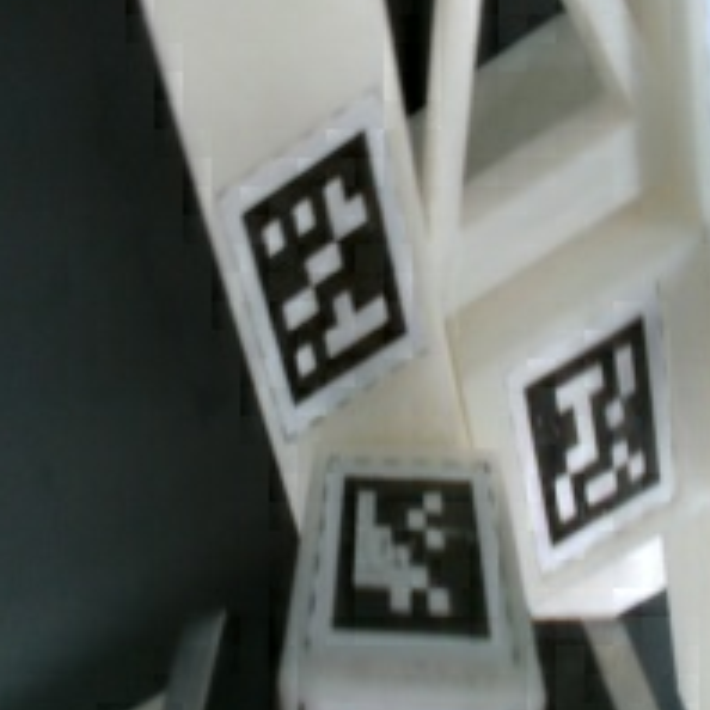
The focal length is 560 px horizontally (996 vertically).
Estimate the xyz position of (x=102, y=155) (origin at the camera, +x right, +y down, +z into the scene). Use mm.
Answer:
(-79, -35, 179)

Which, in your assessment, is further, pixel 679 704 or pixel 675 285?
pixel 679 704

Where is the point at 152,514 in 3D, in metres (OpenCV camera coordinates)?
(-0.075, 0.033, 0.211)

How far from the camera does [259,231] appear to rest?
0.084 meters

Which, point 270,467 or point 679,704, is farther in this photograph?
point 679,704

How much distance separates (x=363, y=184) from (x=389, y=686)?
4.1 cm

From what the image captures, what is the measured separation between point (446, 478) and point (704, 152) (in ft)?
0.158

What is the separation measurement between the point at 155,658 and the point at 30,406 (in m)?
0.073

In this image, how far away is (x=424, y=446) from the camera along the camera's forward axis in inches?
3.69

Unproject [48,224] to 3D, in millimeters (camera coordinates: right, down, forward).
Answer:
(-98, -24, 183)

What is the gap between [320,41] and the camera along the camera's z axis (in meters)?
0.078

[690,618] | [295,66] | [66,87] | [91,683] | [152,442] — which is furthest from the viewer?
[91,683]

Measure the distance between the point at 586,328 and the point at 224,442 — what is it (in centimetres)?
14.4

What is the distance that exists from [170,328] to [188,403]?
17 millimetres

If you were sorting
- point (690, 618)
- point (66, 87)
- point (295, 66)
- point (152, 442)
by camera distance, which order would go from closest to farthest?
point (295, 66), point (690, 618), point (66, 87), point (152, 442)

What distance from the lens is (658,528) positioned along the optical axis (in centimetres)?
9.9

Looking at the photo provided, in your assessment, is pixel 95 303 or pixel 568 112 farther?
pixel 95 303

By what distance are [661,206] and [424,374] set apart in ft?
0.133

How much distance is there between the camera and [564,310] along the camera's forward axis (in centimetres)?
9.0

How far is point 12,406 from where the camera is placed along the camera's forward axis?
198 millimetres

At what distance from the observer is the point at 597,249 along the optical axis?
9.1 cm

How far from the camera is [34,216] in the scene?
18.2 centimetres

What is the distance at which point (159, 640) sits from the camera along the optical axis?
0.226 metres
